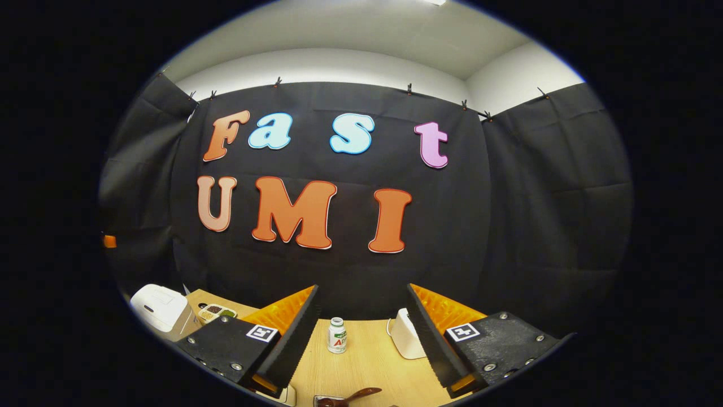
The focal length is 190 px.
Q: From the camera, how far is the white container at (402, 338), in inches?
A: 17in.
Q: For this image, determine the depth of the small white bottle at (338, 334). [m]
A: 0.41m.
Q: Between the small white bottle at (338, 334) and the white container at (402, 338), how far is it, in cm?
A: 21cm.
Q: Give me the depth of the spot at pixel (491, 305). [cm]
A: 61cm.
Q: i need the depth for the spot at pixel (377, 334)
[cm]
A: 55cm.
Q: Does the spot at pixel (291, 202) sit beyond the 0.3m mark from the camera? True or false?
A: True.
